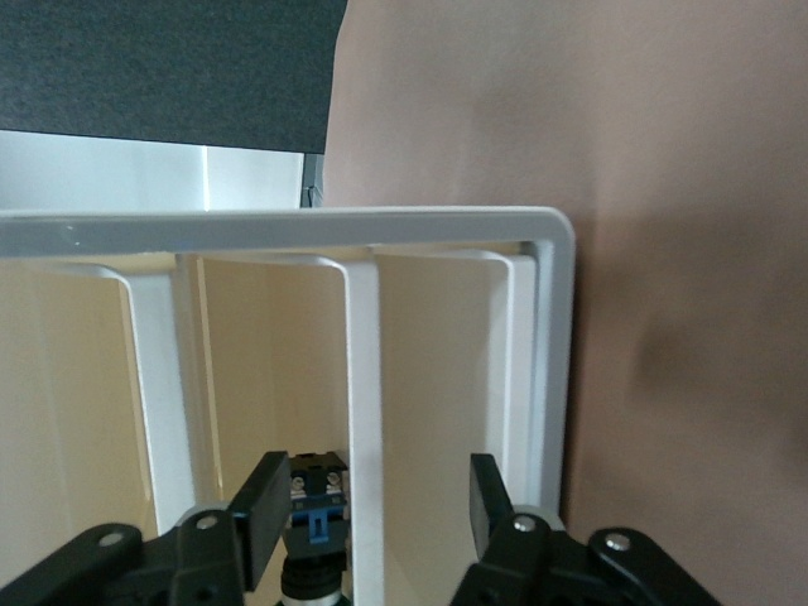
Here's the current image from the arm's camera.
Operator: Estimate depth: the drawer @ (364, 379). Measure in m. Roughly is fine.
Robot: Approximately 0.18 meters
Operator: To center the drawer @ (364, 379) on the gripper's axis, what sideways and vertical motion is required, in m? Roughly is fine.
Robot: Left by 0.01 meters; up by 0.04 meters
